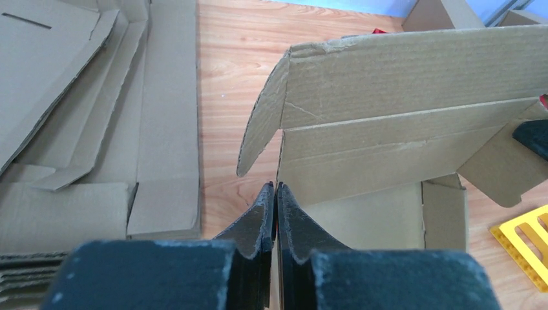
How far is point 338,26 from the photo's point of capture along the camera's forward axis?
0.499 metres

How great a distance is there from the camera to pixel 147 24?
1.085ft

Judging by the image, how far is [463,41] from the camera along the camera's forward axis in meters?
0.125

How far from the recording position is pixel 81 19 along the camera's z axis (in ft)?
1.000

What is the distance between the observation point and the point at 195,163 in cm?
27.6

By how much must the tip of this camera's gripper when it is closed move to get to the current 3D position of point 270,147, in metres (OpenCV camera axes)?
(-0.009, -0.030, 0.197)

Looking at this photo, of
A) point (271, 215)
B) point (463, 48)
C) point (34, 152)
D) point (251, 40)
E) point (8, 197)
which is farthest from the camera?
point (251, 40)

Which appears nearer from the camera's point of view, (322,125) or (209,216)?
(322,125)

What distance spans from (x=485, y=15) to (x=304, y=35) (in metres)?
0.461

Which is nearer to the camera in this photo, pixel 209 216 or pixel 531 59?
pixel 531 59

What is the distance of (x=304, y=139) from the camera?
15.6 cm

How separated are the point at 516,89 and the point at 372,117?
9.0cm

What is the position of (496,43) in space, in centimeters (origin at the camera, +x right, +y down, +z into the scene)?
(10.3, -5.4, 13.0)

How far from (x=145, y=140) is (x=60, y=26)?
0.160 m

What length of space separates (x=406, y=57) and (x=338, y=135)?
0.176 ft

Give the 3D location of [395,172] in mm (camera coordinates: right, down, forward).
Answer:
(89, 12, 213)

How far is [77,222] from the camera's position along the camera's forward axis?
225 mm

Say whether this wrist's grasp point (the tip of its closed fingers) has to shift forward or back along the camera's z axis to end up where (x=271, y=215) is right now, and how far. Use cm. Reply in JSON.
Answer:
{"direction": "back", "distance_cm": 4.4}

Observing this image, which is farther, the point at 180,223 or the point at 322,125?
the point at 180,223

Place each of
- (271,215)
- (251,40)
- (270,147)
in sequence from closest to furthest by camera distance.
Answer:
(271,215) < (270,147) < (251,40)

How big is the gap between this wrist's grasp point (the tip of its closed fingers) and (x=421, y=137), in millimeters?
104

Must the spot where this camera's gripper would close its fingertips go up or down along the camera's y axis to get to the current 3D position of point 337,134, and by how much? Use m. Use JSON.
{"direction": "up", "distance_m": 0.030}

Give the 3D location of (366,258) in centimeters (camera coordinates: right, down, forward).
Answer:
(1.1, 1.2, 3.4)

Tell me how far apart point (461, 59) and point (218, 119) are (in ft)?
0.872

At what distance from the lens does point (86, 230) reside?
22.4 centimetres

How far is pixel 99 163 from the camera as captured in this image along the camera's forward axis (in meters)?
0.263

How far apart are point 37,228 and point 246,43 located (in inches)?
13.06
